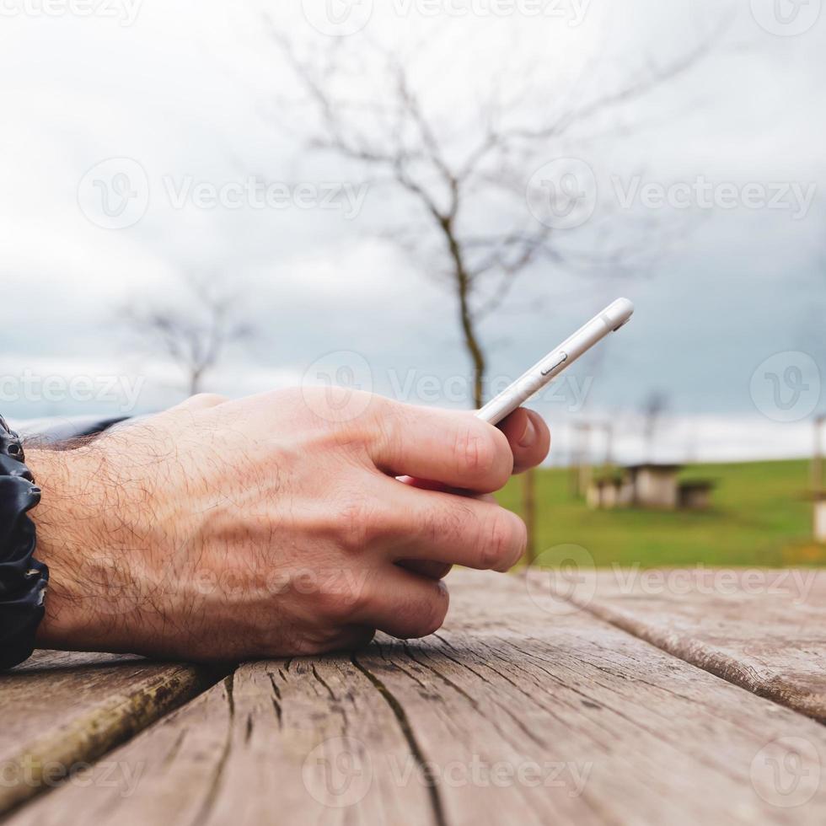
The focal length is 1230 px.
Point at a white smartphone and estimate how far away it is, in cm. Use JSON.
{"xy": [557, 361], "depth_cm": 40.3}
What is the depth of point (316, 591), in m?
0.352
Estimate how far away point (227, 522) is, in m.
0.356
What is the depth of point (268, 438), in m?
0.371
